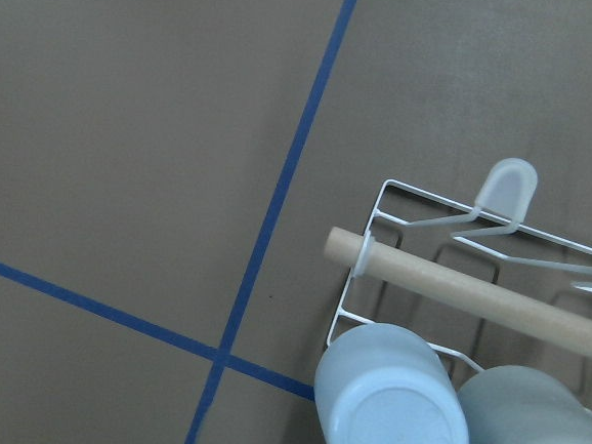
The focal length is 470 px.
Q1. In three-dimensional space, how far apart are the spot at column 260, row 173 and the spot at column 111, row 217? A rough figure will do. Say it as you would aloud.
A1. One hundred twenty-nine millimetres

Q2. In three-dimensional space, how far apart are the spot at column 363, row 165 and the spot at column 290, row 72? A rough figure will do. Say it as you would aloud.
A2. Ninety-seven millimetres

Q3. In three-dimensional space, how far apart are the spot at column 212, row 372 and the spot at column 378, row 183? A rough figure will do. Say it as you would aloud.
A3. One hundred ninety-three millimetres

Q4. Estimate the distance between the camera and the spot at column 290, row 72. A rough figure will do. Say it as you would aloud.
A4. Three hundred eighty-two millimetres

